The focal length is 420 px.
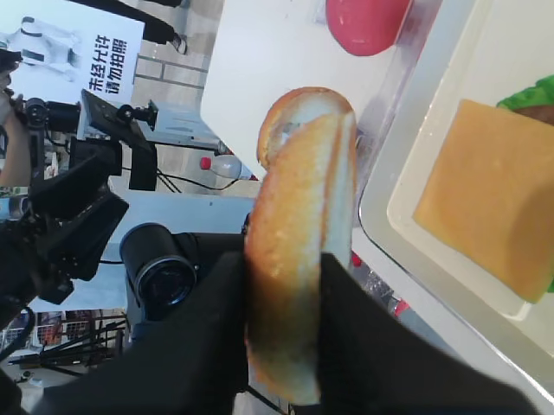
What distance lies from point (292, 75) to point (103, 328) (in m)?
3.869

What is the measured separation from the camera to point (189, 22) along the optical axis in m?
3.178

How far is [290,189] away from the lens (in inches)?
4.46

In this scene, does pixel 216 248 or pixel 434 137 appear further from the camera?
pixel 216 248

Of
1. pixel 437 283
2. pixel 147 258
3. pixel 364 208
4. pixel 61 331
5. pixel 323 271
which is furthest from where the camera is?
pixel 61 331

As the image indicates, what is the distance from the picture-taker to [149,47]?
271.3cm

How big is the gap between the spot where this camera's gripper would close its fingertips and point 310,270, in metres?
0.020

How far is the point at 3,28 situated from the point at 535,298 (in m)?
2.702

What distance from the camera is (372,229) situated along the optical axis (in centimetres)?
35.7

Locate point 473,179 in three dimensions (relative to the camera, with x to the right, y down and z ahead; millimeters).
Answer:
(112, -9, 245)

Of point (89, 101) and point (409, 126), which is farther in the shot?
point (89, 101)

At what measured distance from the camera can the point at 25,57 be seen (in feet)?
7.593

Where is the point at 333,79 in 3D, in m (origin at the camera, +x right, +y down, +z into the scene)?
(0.057, -0.120, 0.444)

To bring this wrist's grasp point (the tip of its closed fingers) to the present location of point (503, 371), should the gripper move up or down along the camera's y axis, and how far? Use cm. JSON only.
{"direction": "down", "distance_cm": 9.2}

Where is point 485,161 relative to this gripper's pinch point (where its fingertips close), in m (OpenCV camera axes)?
(0.117, -0.044, 0.118)

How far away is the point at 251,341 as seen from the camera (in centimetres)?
11.6

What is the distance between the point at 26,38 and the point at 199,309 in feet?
8.863

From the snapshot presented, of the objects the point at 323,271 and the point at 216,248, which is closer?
the point at 323,271

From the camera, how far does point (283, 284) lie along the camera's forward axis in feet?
0.351

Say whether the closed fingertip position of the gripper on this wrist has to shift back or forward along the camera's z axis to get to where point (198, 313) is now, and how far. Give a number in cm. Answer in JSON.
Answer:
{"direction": "back", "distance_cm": 3.8}

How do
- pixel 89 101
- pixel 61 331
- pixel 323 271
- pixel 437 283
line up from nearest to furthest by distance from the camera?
pixel 323 271 → pixel 437 283 → pixel 89 101 → pixel 61 331

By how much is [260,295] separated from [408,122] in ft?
0.881

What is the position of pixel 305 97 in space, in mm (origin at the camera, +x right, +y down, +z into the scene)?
(22, -82, 358)

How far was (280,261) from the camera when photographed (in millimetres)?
108

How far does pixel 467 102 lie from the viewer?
0.255 m

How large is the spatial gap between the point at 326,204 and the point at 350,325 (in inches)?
1.53

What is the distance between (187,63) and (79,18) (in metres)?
0.797
